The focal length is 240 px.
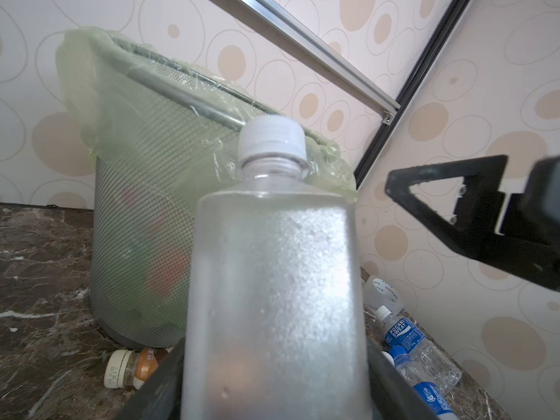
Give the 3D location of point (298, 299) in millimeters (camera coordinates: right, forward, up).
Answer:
(5, 68, -23)

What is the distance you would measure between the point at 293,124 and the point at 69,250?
1.367 feet

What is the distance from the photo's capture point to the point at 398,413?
6.5 cm

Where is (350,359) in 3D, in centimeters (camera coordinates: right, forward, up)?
(2.0, 7.0, -4.0)

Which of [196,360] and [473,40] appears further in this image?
[473,40]

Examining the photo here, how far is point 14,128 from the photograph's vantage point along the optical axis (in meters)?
0.36

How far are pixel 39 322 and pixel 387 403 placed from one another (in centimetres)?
36.4

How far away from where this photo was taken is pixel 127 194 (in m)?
0.21

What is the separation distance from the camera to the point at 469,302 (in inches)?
24.45

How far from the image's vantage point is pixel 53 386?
0.747 feet

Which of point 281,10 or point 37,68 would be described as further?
point 281,10

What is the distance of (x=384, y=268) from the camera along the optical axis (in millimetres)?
787

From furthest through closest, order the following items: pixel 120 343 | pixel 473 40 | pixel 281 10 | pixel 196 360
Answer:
pixel 473 40
pixel 281 10
pixel 120 343
pixel 196 360

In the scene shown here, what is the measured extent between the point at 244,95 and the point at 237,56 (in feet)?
0.46

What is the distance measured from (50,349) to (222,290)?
0.31 meters

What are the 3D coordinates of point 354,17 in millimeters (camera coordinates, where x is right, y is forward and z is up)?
(169, 560, 408)

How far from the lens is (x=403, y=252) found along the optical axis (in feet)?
2.45

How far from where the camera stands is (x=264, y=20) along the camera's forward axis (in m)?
0.46

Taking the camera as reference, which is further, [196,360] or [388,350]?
[388,350]

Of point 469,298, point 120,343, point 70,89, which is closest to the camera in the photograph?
point 70,89

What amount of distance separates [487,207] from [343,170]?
10.3cm

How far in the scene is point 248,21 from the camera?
456 mm

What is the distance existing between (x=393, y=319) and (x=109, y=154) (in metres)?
0.56
